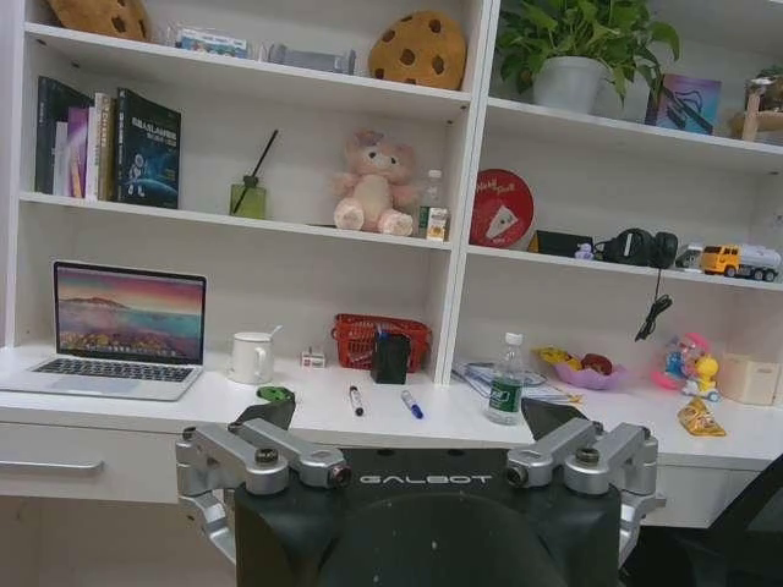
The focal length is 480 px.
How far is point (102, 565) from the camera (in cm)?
134.8
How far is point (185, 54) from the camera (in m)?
1.015
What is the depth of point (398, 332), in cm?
118.6
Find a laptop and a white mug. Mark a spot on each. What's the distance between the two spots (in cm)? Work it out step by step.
Laptop: at (129, 324), depth ~ 99.4 cm
White mug: at (251, 357), depth ~ 98.3 cm
Difference in the image plane ~ 26.9 cm
Depth difference = 99.4 - 98.3 = 1.1 cm
Straight-line distance = sqrt(difference in the image plane**2 + depth difference**2) = sqrt(26.9**2 + 1.1**2) = 26.9 cm
